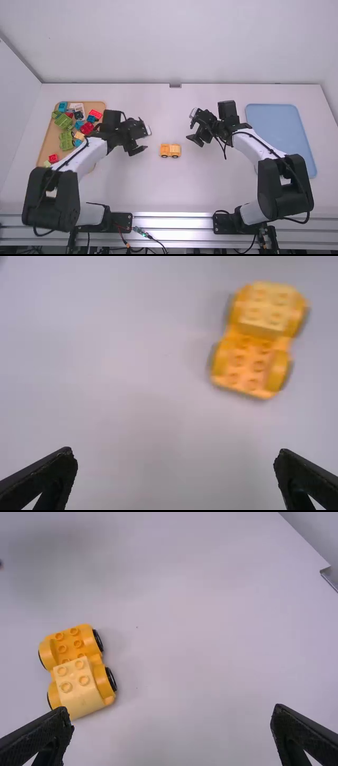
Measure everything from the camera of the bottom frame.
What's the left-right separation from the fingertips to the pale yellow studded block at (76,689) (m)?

For the pale yellow studded block at (76,689): 0.084m to the left.

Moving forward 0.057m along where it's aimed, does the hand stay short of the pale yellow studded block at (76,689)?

yes

